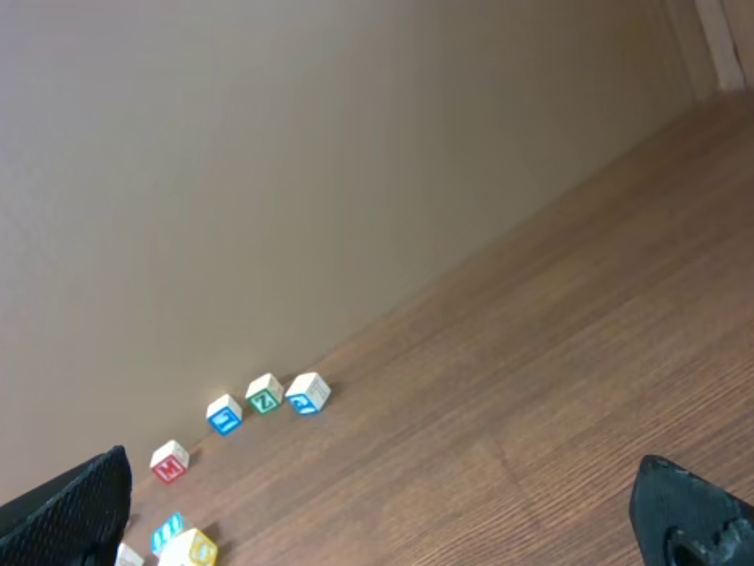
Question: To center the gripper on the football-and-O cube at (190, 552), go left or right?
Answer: left

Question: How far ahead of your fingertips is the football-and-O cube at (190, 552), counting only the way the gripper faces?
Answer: 21.6 centimetres

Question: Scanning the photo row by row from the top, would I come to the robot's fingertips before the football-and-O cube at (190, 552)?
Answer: yes

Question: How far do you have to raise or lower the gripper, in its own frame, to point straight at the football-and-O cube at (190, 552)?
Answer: 29.3 centimetres down

